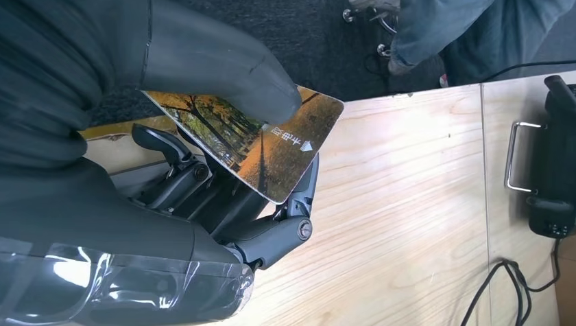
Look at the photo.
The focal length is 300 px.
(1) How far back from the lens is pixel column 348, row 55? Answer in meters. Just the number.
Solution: 1.163
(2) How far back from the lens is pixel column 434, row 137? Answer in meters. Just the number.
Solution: 0.301
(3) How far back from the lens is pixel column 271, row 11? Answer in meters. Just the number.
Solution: 1.007
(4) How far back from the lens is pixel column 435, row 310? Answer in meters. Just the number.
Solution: 0.320
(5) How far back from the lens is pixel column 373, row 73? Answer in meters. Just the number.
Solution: 1.228
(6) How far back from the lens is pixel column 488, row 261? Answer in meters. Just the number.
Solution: 0.366
